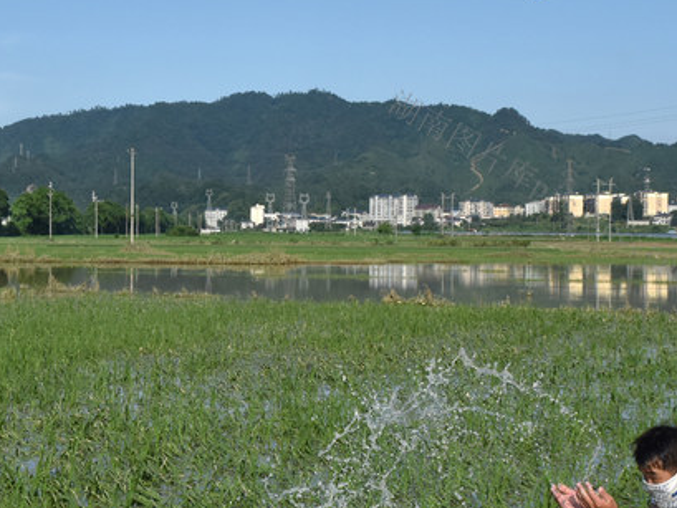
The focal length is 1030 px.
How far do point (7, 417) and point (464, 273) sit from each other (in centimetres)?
3129

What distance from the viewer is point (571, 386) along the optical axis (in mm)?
10812

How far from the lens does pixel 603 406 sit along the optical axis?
9.71 meters

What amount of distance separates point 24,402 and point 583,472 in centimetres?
477

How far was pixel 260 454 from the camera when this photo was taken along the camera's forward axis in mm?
7224

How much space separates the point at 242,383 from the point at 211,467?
12.3ft

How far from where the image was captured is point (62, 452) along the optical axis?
692 cm

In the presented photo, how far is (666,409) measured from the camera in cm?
974

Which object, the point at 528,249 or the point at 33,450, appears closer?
the point at 33,450

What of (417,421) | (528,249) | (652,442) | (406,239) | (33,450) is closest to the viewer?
(652,442)

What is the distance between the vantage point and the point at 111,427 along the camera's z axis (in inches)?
306

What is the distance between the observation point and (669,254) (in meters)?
54.4

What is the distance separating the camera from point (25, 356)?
11357 millimetres

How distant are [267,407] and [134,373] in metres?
2.51

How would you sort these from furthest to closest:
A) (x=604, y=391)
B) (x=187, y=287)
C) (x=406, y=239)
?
(x=406, y=239) > (x=187, y=287) > (x=604, y=391)

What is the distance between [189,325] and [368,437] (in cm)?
829

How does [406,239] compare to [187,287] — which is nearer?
[187,287]

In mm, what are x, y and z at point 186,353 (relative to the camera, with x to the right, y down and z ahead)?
(-1917, 1253, 12742)

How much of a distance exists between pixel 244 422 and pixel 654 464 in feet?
16.1

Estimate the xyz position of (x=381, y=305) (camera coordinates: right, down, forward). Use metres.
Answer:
(0.80, 1.02, 20.40)

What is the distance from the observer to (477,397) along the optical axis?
981cm

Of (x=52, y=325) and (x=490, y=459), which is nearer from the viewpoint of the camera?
(x=490, y=459)

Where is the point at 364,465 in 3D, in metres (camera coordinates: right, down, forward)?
(0.17, 1.43, 6.91)
